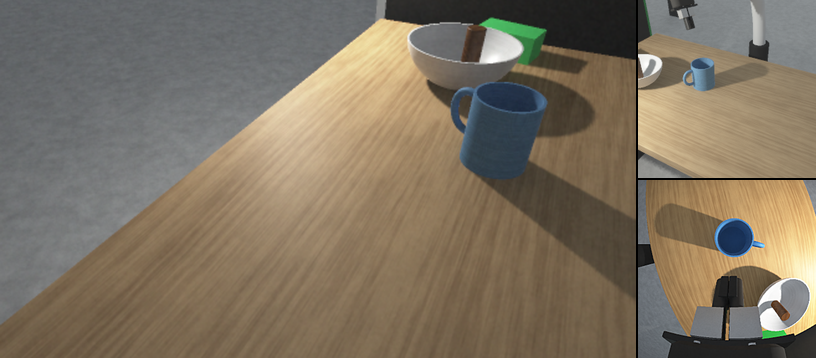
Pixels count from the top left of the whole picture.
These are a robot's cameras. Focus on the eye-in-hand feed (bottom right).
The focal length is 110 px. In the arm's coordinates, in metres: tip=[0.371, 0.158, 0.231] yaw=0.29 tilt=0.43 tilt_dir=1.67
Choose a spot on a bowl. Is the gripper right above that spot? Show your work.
Bowl: at (788, 298)
Spot straight below the gripper: (728, 261)
Offset right in the picture ≈ 0.199 m
Offset up in the picture ≈ -0.134 m
Picture right, in the arm's axes = (cos(yaw), sin(yaw)) = (cos(0.29), sin(0.29)) = (0.958, 0.286)
Picture up, in the arm's axes = (-sin(yaw), cos(yaw)) = (-0.286, 0.958)
Move = offset right × picture right + offset up × picture up = 0.199 × (0.958, 0.286) + (-0.134) × (-0.286, 0.958) = (0.229, -0.071) m
Target = tip + move = (0.371, 0.158) + (0.229, -0.071) = (0.600, 0.087) m
Length of the move = √(0.229² + (-0.071)²) = 0.240 m
Lined up (within 0.02 m)? 0.240 ≥ 0.02, so no
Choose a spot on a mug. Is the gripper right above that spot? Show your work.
Mug: at (735, 237)
Spot straight below the gripper: (728, 261)
Offset right in the picture ≈ 0.021 m
Offset up in the picture ≈ 0.065 m
Picture right, in the arm's axes = (cos(yaw), sin(yaw)) = (cos(0.29), sin(0.29)) = (0.958, 0.286)
Picture up, in the arm's axes = (-sin(yaw), cos(yaw)) = (-0.286, 0.958)
Move = offset right × picture right + offset up × picture up = 0.021 × (0.958, 0.286) + 0.065 × (-0.286, 0.958) = (0.002, 0.068) m
Target = tip + move = (0.371, 0.158) + (0.002, 0.068) = (0.373, 0.226) m
Length of the move = √(0.002² + 0.068²) = 0.068 m
Lined up (within 0.02 m)? 0.068 ≥ 0.02, so no
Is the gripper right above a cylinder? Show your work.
Cylinder: at (780, 310)
Spot straight below the gripper: (728, 261)
Offset right in the picture ≈ 0.138 m
Offset up in the picture ≈ -0.136 m
Picture right, in the arm's axes = (cos(yaw), sin(yaw)) = (cos(0.29), sin(0.29)) = (0.958, 0.286)
Picture up, in the arm's axes = (-sin(yaw), cos(yaw)) = (-0.286, 0.958)
Move = offset right × picture right + offset up × picture up = 0.138 × (0.958, 0.286) + (-0.136) × (-0.286, 0.958) = (0.171, -0.091) m
Target = tip + move = (0.371, 0.158) + (0.171, -0.091) = (0.542, 0.067) m
Length of the move = √(0.171² + (-0.091)²) = 0.194 m
Lined up (within 0.02 m)? 0.194 ≥ 0.02, so no
